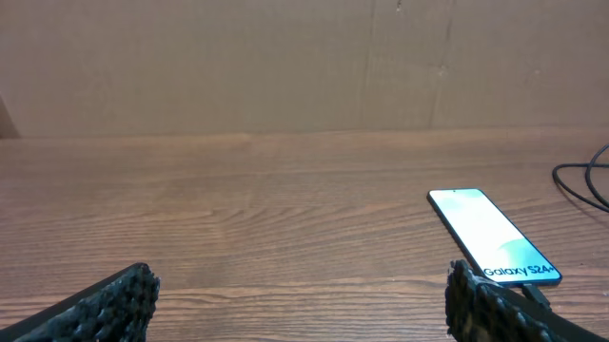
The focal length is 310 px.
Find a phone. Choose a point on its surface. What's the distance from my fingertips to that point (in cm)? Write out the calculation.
Where the fingertips would meet: at (302, 281), depth ≈ 9.5 cm
Phone: at (501, 253), depth ≈ 32.3 cm
Ahead = object depth - fingertip depth = 32.3 - 9.5 = 22.8 cm
Right of the fingertips ≈ 20.8 cm
Down from the fingertips ≈ 5.2 cm
Distance = √(ahead² + right² + down²) = √(22.8² + 20.8² + 5.2²) = 31.3 cm
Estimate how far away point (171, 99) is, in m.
0.583
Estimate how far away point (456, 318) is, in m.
0.094
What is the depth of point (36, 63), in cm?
53.7
